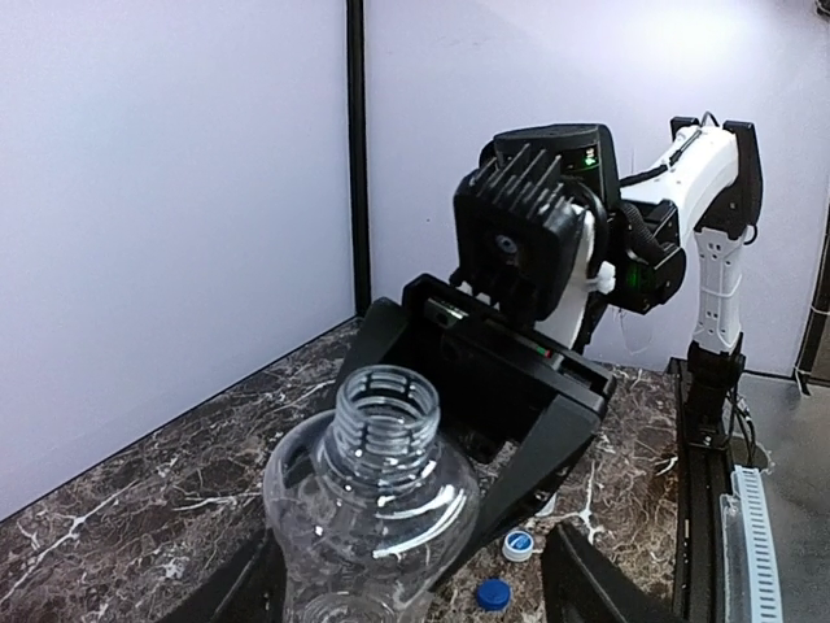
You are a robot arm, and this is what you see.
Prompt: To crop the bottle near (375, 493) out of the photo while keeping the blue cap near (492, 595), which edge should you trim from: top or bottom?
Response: top

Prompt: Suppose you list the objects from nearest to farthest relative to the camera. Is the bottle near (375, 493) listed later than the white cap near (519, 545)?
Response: no

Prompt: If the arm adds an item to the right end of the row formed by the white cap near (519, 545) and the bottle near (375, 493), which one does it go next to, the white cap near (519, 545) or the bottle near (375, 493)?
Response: the white cap

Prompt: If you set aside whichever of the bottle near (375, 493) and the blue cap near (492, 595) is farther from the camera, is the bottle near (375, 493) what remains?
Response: yes

